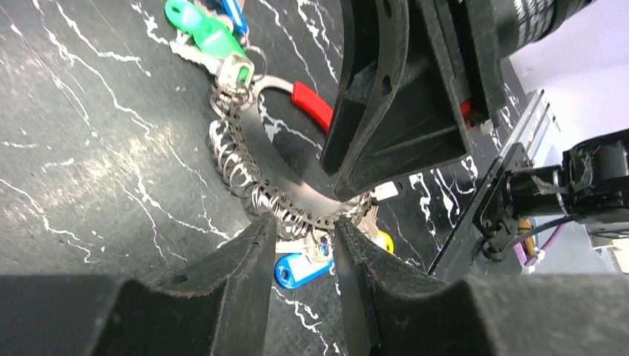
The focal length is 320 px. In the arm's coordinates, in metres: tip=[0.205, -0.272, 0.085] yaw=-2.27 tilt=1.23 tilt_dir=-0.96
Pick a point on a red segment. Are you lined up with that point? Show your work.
Red segment: at (304, 96)
Where the gripper would land if lowered straight down: (239, 232)
Error right in the picture ~ 0.042 m
Error up in the picture ~ 0.106 m
Picture right, in the arm's axes = (cos(yaw), sin(yaw)) = (cos(-2.27), sin(-2.27)) = (-0.644, -0.765)
Picture up, in the arm's axes = (-sin(yaw), cos(yaw)) = (0.765, -0.644)
Move = error right * picture right + error up * picture up = 0.042 * (-0.644, -0.765) + 0.106 * (0.765, -0.644) = (0.054, -0.100) m
Target = tip + move = (0.205, -0.272) + (0.054, -0.100) = (0.259, -0.372) m
Length of the move = sqrt(0.054**2 + (-0.100)**2) = 0.114 m
Lined up (within 0.02 m)? 0.114 >= 0.02, so no
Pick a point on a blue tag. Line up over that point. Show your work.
Blue tag: at (295, 271)
Where the gripper would land if lowered straight down: (239, 232)
Error right in the picture ~ 0.041 m
Error up in the picture ~ -0.024 m
Picture right, in the arm's axes = (cos(yaw), sin(yaw)) = (cos(-2.27), sin(-2.27)) = (-0.644, -0.765)
Picture up, in the arm's axes = (-sin(yaw), cos(yaw)) = (0.765, -0.644)
Move = error right * picture right + error up * picture up = 0.041 * (-0.644, -0.765) + (-0.024) * (0.765, -0.644) = (-0.045, -0.016) m
Target = tip + move = (0.205, -0.272) + (-0.045, -0.016) = (0.160, -0.288) m
Length of the move = sqrt((-0.045)**2 + (-0.016)**2) = 0.048 m
Lined up already (within 0.02 m)? 0.048 >= 0.02, so no
